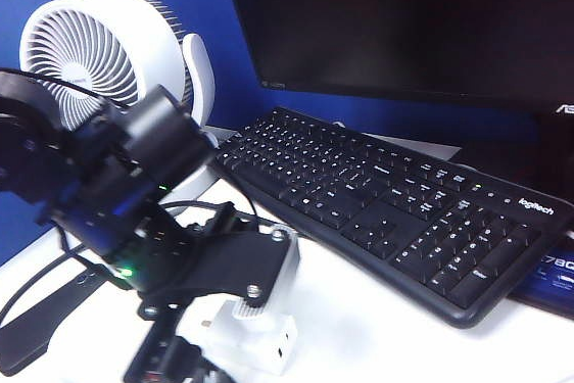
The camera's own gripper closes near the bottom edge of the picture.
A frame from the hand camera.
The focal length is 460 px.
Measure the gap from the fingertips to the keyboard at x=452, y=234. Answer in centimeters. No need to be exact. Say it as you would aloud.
thirty-seven centimetres
